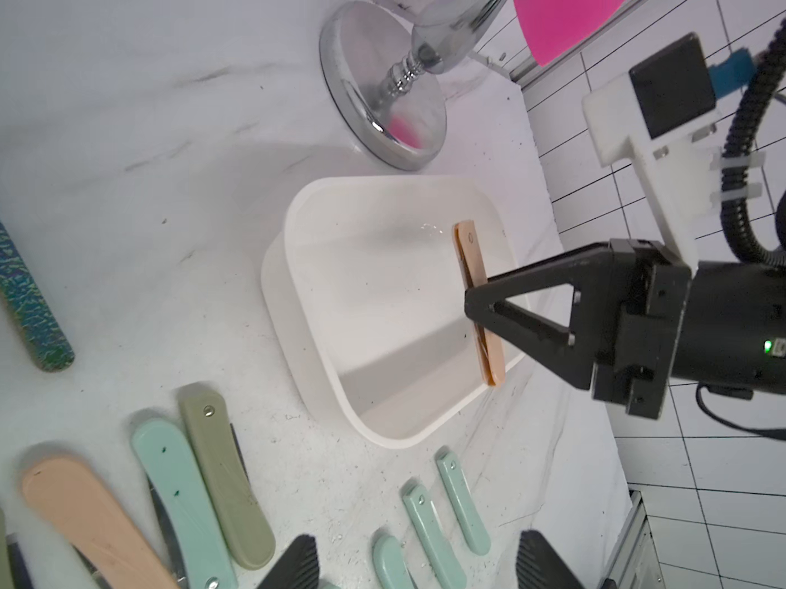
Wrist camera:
Up or down in my own frame, to aim at the iridescent table knife at (0, 258)?
A: up
B: down
A
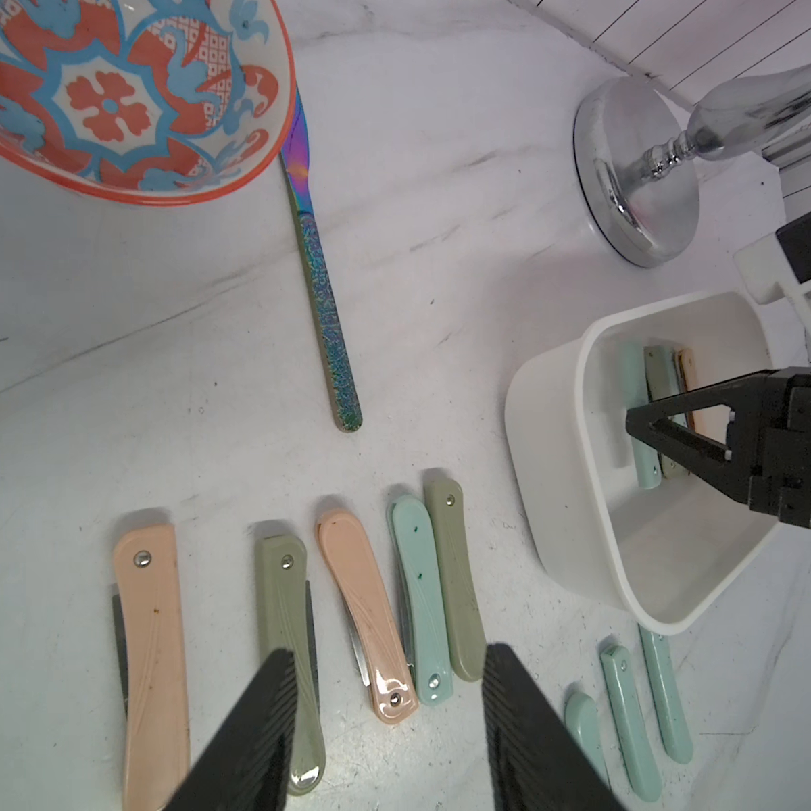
Up or down in my own frame, to aim at the patterned bowl at (136, 99)?
A: down
B: up
B
